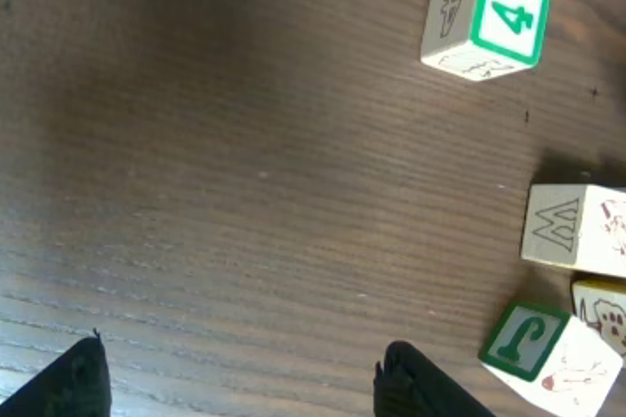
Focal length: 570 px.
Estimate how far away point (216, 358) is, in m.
0.193
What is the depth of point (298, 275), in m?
0.202
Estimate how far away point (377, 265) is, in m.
0.211
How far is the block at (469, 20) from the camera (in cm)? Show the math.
Actual size ≈ 4.1 cm
Endpoints: (428, 13), (543, 35)
Size in pixels = √((543 - 428)² + (35 - 13)²) = 117 px
Distance from the camera = focal length · actual size / size in pixels = 570 · 4.1 / 117 = 20.0 cm
